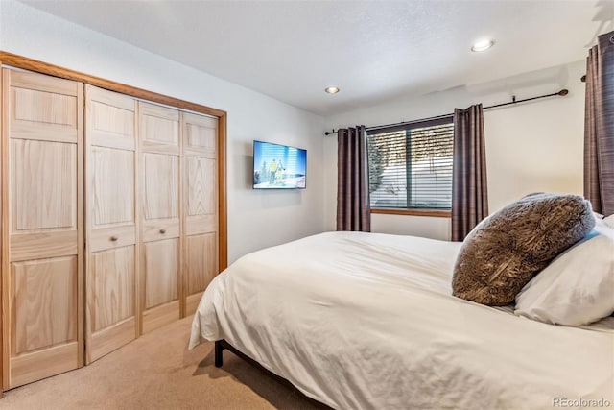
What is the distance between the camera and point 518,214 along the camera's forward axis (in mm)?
1097

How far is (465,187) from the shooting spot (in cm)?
286

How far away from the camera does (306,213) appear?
12.9 ft

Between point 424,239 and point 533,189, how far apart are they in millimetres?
1296

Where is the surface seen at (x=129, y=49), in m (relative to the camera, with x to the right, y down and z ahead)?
(-1.45, -1.27, 2.12)

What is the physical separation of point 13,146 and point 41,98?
36 centimetres

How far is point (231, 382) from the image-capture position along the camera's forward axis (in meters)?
1.68

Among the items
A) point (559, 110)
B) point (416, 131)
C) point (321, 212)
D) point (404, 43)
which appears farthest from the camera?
point (321, 212)

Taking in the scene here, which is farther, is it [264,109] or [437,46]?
[264,109]

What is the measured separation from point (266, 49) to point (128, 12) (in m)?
0.97

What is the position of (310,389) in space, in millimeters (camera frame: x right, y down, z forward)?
(16, 903, 1271)

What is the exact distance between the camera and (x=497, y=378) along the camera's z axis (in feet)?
2.75

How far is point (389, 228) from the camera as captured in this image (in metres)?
3.58

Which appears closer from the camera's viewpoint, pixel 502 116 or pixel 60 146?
pixel 60 146

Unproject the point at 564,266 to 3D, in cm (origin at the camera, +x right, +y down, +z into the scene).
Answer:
(95, 23, 96)

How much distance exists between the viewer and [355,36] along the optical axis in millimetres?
1998

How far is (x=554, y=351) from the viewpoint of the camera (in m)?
0.83

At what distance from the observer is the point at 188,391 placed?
63.4 inches

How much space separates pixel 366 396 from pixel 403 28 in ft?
7.55

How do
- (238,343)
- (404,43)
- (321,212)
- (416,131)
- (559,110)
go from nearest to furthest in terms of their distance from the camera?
(238,343) < (404,43) < (559,110) < (416,131) < (321,212)

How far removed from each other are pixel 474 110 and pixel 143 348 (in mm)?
3900

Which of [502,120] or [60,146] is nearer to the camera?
[60,146]

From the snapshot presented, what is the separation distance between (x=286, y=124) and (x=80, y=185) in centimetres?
238
